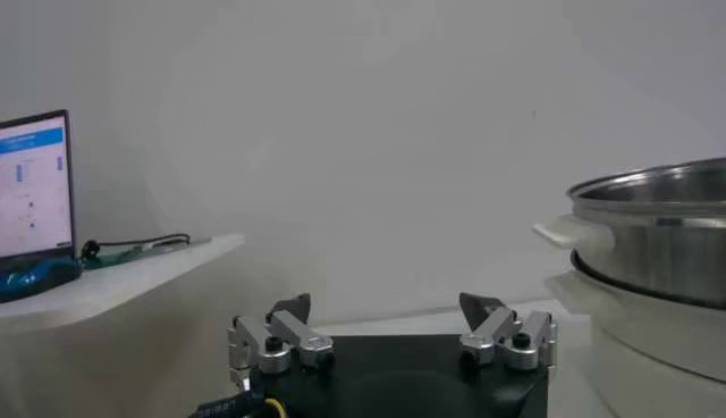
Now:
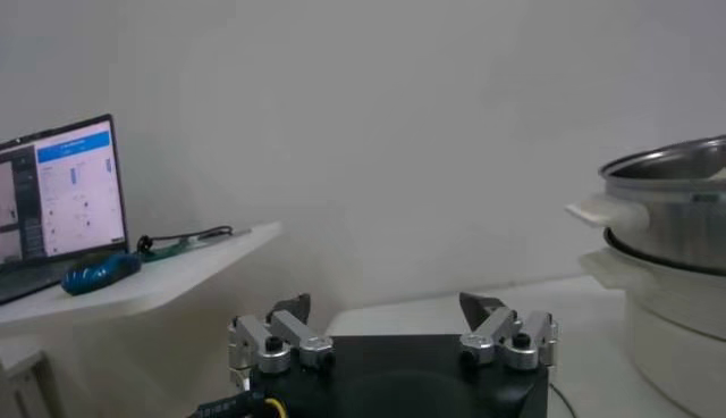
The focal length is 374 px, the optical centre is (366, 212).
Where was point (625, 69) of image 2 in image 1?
[595, 95]
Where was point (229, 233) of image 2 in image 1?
[187, 241]
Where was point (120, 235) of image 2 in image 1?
[67, 239]
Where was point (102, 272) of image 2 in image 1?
[31, 278]
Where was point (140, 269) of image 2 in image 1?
[79, 277]
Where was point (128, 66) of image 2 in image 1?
[92, 61]
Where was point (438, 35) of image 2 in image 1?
[414, 50]
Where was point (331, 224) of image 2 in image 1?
[298, 236]
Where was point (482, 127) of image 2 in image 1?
[455, 144]
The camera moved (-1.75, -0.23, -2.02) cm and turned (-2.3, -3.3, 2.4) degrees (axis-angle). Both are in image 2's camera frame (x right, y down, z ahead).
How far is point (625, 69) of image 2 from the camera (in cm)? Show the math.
In image 1: (595, 95)
Lens distortion: small
Corrected for the turn = (595, 95) rotated by (2.3, 3.3, -2.4) degrees = (624, 63)
Disparity in y = 63 − 69 = -6 px, too small to triangulate
Depth ≈ 60.5 cm
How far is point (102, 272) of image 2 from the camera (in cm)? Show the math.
In image 1: (31, 278)
Lens distortion: small
Corrected for the turn = (31, 278) rotated by (2.3, 3.3, -2.4) degrees = (73, 273)
Disparity in x = 73 − 102 = -29 px
Pixels from centre = 73 − 366 = -293 px
Depth = (focal length × move right − pixels from centre × move ahead) / disparity = (374 × (-1.75) − (-293) × (-2.02)) / (-29) = (-654.5 − 591.86) / (-29) = -1246.36 / (-29) = 43.0 cm
